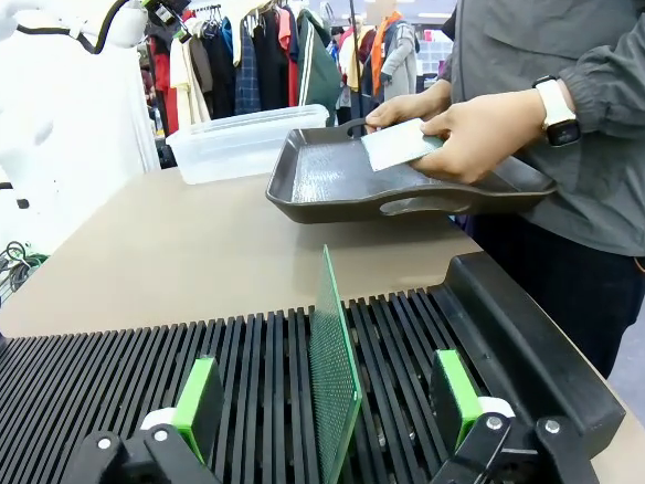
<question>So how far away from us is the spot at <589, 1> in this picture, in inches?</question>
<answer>11.5 in</answer>
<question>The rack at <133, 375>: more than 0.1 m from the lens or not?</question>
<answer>Yes</answer>
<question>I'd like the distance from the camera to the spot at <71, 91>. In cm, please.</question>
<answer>160.8 cm</answer>
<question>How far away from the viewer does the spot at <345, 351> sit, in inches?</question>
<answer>6.0 in</answer>
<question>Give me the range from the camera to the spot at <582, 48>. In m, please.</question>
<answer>0.316 m</answer>
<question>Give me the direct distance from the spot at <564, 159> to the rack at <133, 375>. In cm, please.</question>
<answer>47.1 cm</answer>
